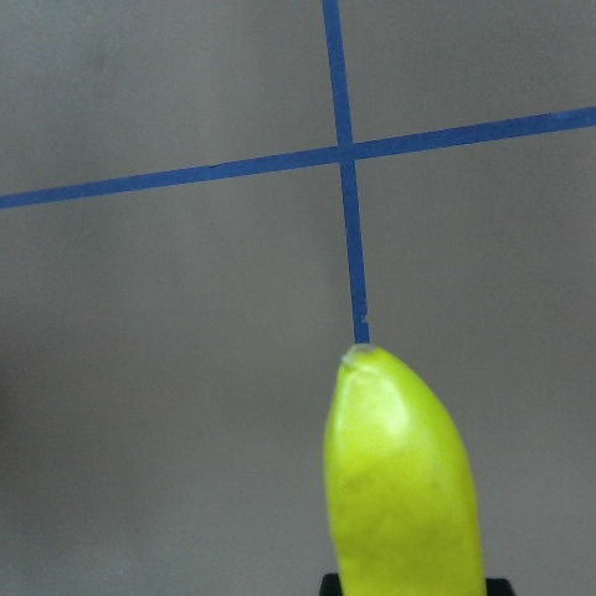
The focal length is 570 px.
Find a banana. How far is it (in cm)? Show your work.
Position in the image: (400, 493)
Edges: (325, 480), (468, 464)
Size in the image = √((468 - 325)² + (480 - 464)²) = 144 px
True size ≈ 3.2 cm
Depth = focal length × true size / size in the image = 570 × 3.2 / 144 = 12.7 cm
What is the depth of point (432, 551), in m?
0.120
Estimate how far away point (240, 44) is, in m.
0.367
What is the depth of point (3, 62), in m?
0.433
